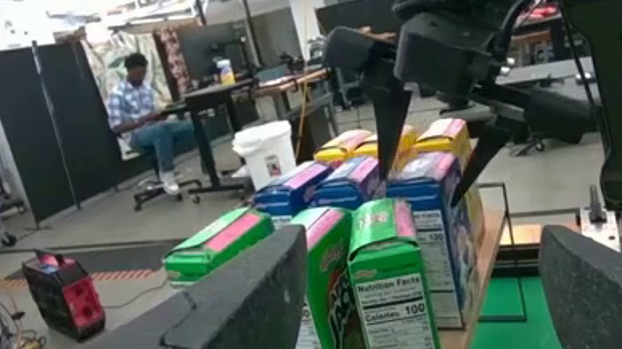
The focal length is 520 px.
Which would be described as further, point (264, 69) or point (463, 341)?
point (264, 69)

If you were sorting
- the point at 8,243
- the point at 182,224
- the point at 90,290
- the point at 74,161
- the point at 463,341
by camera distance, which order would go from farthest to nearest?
the point at 74,161, the point at 8,243, the point at 182,224, the point at 90,290, the point at 463,341

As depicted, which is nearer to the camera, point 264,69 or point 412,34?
point 412,34

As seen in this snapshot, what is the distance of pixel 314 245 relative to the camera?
31.3 centimetres

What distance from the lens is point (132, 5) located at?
5.39m

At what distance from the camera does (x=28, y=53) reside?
5.07 m

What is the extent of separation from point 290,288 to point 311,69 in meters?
5.18

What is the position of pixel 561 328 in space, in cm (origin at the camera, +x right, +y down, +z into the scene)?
(4.6, 2.8, 9.1)

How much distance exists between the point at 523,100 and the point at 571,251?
0.28 m

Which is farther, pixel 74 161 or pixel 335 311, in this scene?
pixel 74 161

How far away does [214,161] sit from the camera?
470.5cm

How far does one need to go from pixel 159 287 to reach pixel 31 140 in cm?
279.6

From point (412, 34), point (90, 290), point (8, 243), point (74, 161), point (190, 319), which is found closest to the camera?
point (190, 319)

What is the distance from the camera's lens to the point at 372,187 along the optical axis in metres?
0.43

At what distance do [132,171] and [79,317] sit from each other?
3.27 meters

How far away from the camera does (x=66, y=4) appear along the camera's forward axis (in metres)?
5.37

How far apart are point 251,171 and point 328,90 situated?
5.628ft

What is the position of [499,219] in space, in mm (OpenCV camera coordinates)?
(211, 51, 563)

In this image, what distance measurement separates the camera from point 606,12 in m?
0.51

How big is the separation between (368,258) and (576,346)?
0.633ft

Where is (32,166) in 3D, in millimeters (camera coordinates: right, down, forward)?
(-2518, -80, 5101)

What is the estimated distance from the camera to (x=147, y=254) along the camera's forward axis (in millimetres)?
3648

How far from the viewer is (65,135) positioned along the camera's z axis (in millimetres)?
5333
